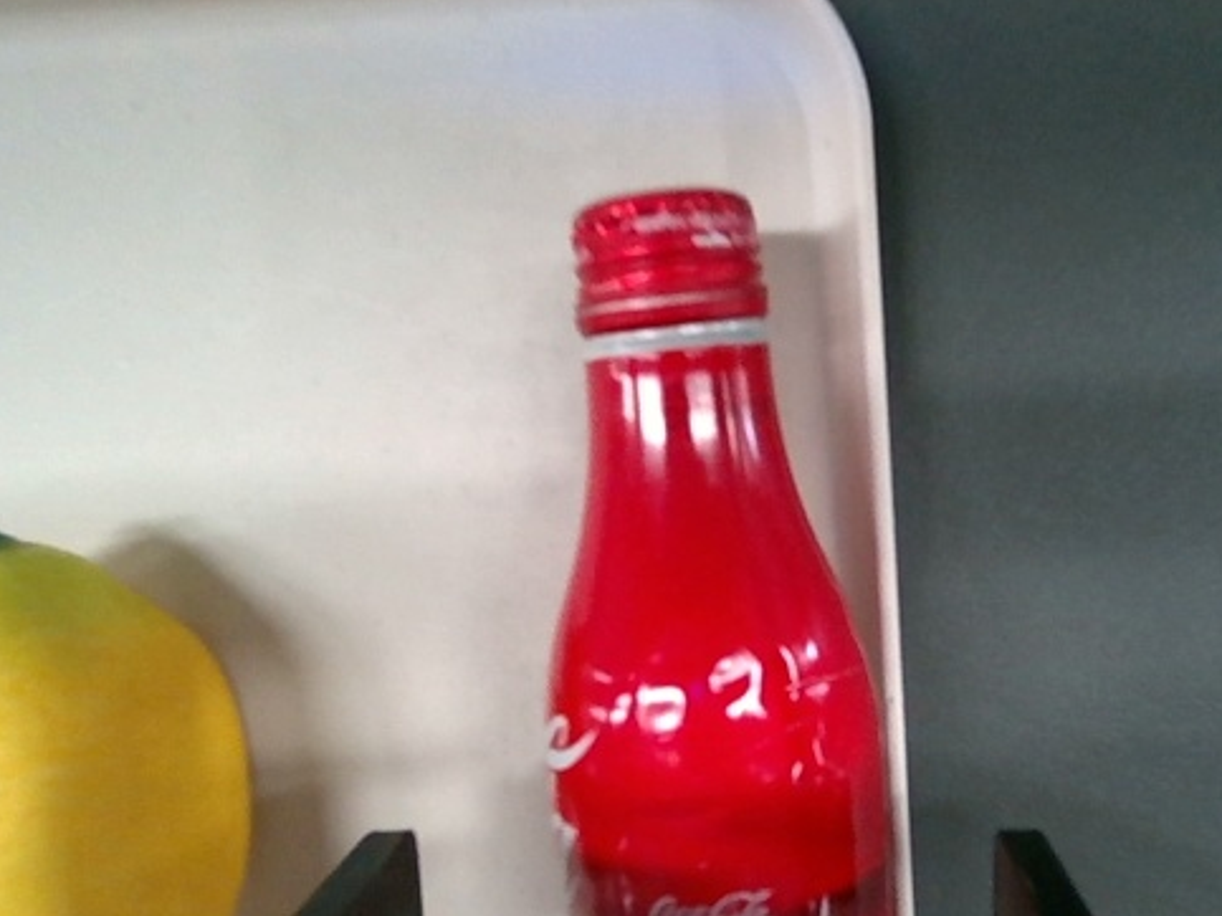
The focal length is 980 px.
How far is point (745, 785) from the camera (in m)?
0.13
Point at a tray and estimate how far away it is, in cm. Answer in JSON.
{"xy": [317, 211], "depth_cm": 16.8}
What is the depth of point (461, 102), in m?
0.17
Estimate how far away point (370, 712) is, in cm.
18.1
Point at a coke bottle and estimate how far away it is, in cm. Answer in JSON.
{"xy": [709, 742], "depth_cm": 13.3}
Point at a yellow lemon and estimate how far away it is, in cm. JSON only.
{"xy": [77, 765], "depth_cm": 13.9}
